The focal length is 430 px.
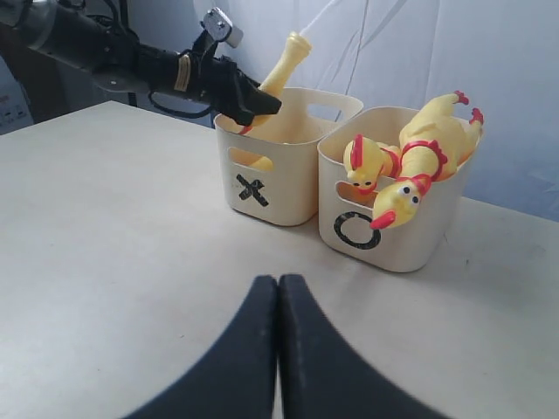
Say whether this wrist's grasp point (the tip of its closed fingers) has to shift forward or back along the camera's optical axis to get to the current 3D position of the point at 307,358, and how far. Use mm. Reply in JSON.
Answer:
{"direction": "back", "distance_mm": 44}

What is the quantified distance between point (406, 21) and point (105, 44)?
57.5 cm

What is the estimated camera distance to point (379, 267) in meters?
0.571

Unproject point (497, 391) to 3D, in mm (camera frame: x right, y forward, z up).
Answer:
(212, 421, -194)

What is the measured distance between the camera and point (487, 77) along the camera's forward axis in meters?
0.765

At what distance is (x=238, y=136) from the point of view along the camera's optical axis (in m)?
0.603

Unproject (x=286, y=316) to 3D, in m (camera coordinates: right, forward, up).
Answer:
(0.002, 0.093, -0.027)

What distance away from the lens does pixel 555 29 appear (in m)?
0.672

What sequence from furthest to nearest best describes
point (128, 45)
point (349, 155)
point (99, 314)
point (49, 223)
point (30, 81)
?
point (30, 81) → point (49, 223) → point (99, 314) → point (128, 45) → point (349, 155)

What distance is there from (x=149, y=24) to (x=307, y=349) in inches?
54.68

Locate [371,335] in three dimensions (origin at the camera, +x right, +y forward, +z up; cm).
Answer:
(10.4, 47.9, -16.0)

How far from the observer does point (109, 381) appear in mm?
429

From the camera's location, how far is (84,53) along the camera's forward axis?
1.460 ft

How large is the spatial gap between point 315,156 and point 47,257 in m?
0.394

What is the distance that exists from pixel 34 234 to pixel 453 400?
1.940 ft

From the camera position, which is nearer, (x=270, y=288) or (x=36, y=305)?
(x=270, y=288)

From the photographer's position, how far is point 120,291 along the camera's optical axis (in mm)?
537

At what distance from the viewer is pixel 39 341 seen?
47.1 cm

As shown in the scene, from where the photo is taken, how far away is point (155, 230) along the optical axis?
0.652 metres

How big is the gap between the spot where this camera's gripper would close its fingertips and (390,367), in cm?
37.4

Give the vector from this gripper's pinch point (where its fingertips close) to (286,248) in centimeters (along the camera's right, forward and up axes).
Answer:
(1.3, 49.4, -5.0)

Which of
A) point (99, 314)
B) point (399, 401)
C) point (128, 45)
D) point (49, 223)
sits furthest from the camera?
point (49, 223)

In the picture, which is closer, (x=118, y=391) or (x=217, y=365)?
(x=217, y=365)

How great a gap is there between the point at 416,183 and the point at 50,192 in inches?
24.98

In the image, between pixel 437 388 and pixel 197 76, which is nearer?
pixel 437 388

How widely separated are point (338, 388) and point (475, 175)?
876 mm

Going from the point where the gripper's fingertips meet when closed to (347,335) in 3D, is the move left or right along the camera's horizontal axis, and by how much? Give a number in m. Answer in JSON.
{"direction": "right", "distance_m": 0.077}
